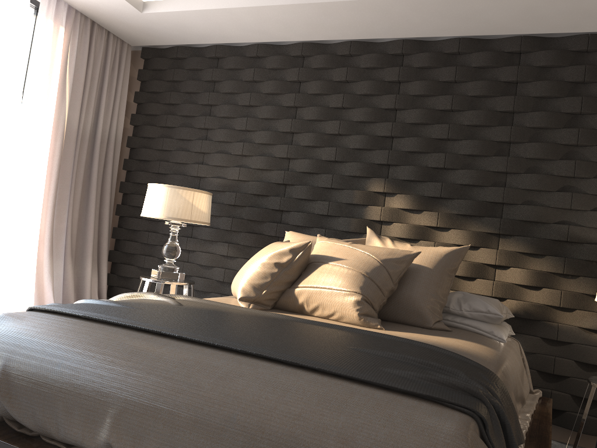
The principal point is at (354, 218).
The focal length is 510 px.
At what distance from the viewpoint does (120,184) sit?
14.5 ft

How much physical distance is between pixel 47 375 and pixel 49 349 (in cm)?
11

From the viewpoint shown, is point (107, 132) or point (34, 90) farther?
point (107, 132)

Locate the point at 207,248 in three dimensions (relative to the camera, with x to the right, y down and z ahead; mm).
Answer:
(-1174, 238, 4078)

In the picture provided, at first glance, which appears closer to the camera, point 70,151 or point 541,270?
point 541,270

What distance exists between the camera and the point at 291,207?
3.82 meters

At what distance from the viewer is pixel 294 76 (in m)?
3.91

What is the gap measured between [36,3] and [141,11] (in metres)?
0.80

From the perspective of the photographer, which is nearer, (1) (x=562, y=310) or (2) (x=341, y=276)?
(2) (x=341, y=276)

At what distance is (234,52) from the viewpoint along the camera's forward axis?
418cm

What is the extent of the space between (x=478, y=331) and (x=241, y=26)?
2732 millimetres

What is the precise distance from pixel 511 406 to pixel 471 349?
45 cm

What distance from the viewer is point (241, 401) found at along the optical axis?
55.0 inches

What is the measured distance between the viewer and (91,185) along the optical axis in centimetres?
416

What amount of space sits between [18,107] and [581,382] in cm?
408

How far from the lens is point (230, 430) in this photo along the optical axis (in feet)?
4.40

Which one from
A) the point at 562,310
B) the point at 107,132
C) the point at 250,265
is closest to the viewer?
the point at 250,265

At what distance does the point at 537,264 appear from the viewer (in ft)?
10.4

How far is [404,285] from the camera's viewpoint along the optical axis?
2703 mm

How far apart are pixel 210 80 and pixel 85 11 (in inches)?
40.1

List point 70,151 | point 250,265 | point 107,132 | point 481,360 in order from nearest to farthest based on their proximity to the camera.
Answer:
point 481,360 → point 250,265 → point 70,151 → point 107,132

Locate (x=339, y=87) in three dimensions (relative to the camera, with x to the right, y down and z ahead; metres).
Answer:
(-0.11, -0.97, 3.80)

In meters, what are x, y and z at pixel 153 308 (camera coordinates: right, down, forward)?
(-0.82, 0.37, 2.09)
